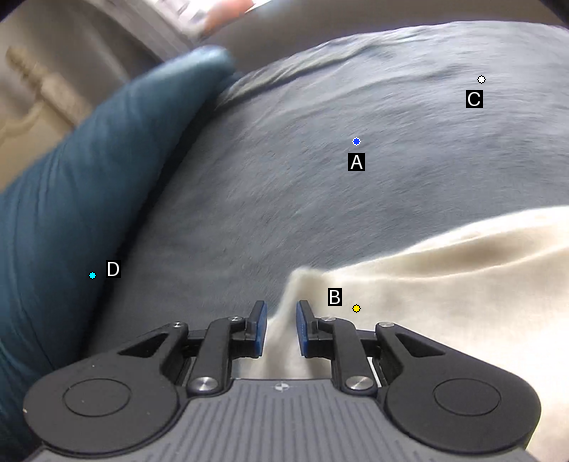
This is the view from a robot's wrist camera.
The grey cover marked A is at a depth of 0.250 m.
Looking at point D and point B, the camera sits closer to point B.
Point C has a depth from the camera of 0.206 m.
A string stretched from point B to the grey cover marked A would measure 0.180 m.
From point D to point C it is 0.570 m.
